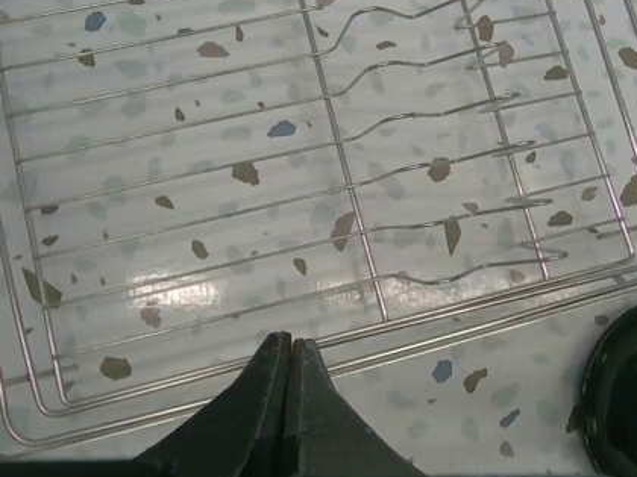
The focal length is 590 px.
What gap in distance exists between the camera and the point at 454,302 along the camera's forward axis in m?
0.391

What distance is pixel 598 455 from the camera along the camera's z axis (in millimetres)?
366

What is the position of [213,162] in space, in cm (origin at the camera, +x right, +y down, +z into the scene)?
(-6.9, -5.0, 39.1)

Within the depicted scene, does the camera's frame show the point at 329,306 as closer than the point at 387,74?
Yes

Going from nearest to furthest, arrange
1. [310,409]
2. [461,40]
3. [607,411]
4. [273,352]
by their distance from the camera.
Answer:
[310,409]
[273,352]
[607,411]
[461,40]

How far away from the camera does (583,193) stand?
413 mm

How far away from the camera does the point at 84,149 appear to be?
384mm

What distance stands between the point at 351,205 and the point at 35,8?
0.817 ft

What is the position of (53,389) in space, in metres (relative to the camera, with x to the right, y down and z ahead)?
(-0.161, 0.093, 0.359)

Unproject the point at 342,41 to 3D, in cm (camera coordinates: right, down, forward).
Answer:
(1.6, -13.7, 41.4)

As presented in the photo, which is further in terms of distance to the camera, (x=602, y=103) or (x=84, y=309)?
(x=602, y=103)

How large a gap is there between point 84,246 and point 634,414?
37.6 centimetres

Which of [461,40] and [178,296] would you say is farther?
[461,40]

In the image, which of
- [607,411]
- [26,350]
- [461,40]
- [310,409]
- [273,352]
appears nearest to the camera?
[310,409]

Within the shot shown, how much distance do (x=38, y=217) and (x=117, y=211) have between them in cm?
4.9

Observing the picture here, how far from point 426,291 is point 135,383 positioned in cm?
19.4

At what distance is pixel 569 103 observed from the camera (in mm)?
423

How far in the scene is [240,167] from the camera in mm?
392

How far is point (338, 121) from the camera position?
404mm

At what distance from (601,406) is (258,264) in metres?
0.238

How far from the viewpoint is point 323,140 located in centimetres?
40.1

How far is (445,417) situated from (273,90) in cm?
24.5

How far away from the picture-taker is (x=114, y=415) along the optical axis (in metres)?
0.359
